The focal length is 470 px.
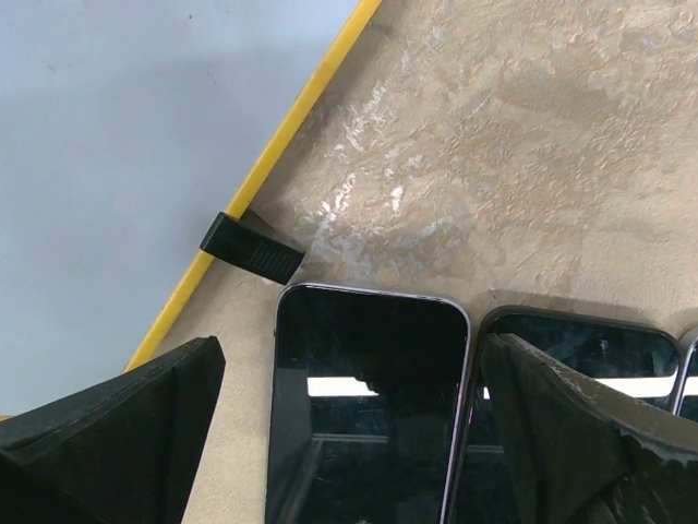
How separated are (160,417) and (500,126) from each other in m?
0.138

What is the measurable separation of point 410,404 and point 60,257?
0.122 meters

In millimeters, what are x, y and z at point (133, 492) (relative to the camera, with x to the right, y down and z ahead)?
(-44, 47, 97)

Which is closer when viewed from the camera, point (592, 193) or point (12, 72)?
point (12, 72)

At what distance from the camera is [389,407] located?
17.4 centimetres

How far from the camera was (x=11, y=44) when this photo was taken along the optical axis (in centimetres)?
10.1

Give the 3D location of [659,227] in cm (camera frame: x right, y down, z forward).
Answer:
(11.0, -1.2, 15.9)

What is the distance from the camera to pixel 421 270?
0.173 metres

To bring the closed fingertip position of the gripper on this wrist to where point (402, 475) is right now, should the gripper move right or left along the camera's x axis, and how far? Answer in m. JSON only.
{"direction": "right", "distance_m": 0.019}

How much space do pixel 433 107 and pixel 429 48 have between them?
20mm

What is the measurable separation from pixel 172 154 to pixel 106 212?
0.077 feet

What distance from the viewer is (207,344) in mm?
140

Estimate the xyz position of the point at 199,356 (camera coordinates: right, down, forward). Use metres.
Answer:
(-0.041, 0.026, 0.132)

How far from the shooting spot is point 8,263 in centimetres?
12.4

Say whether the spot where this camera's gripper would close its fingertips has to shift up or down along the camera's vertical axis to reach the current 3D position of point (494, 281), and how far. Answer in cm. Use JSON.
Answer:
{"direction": "up", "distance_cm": 1.9}

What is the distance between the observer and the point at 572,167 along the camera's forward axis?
0.161m

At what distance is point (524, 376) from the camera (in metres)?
0.113

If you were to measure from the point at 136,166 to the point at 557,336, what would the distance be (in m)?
0.144

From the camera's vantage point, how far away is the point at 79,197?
0.124 m

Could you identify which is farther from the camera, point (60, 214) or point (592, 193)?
point (592, 193)

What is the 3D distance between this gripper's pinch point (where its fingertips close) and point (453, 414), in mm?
52

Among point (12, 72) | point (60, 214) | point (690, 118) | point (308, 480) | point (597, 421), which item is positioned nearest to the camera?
point (597, 421)

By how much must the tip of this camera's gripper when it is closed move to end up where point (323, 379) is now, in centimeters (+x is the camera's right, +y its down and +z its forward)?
(-1.2, 1.7, 2.8)

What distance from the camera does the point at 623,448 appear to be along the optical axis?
0.067 meters

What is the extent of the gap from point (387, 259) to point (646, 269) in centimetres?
9.4

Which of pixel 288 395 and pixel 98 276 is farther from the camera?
pixel 288 395

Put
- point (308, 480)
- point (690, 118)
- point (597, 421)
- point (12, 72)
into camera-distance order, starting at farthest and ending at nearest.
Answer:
point (308, 480)
point (690, 118)
point (12, 72)
point (597, 421)
